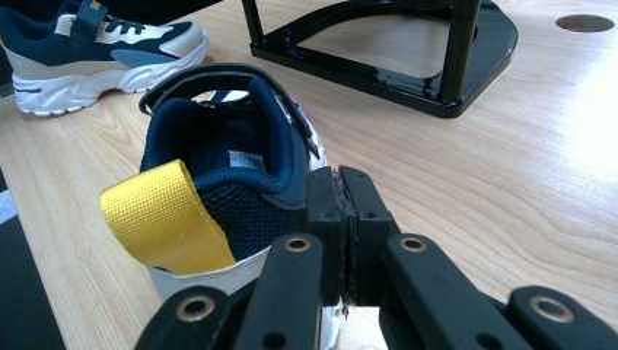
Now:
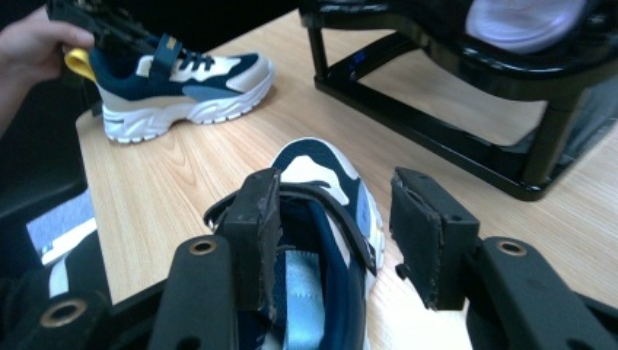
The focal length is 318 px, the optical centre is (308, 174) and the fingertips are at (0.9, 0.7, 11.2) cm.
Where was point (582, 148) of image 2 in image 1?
[489, 72]
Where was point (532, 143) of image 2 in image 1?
[446, 59]
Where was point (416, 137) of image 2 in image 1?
[349, 82]
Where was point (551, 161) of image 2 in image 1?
[463, 77]
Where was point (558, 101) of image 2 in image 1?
[459, 8]
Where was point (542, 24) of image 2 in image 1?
out of view
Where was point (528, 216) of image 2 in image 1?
[449, 128]
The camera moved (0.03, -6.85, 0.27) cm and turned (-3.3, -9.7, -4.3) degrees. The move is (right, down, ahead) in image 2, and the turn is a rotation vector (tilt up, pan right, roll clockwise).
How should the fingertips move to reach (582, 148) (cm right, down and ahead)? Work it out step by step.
Same point in image 1: (489, 72)
Lens distortion: small
With the camera's turn undone = (489, 72) rotated by (3.3, 9.7, 4.3) degrees = (583, 55)
Parallax in y = 55 - 148 = -93 px
Pixels from centre = 55 - 174 = -119 px
Depth = (focal length · move down - pixels from centre · move ahead) / parallax = (318 · (-6.85) - (-119) · 0.27) / (-93) = (-2178.3 - (-32.13)) / (-93) = -2146.17 / (-93) = 23.1 cm
Right of the camera ≈ 20.1 cm
Down from the camera ≈ -1.9 cm
Offset = (right, down, depth) - fingertips = (20.1, -1.9, 23.1) - (0.9, 0.7, 11.2) = (19.2, -2.6, 11.9) cm
Between the fingers? no
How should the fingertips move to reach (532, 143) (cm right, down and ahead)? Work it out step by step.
Same point in image 1: (446, 59)
Lens distortion: small
With the camera's turn undone = (446, 59) rotated by (3.3, 9.7, 4.3) degrees = (531, 39)
Parallax in y = 39 - 143 = -104 px
Pixels from centre = 39 - 174 = -135 px
Depth = (focal length · move down - pixels from centre · move ahead) / parallax = (318 · (-6.85) - (-135) · 0.27) / (-104) = (-2178.3 - (-36.45)) / (-104) = -2141.85 / (-104) = 20.6 cm
Right of the camera ≈ 14.7 cm
Down from the camera ≈ -2.0 cm
Offset = (right, down, depth) - fingertips = (14.7, -2.0, 20.6) - (0.9, 0.7, 11.2) = (13.8, -2.7, 9.4) cm
Between the fingers? no
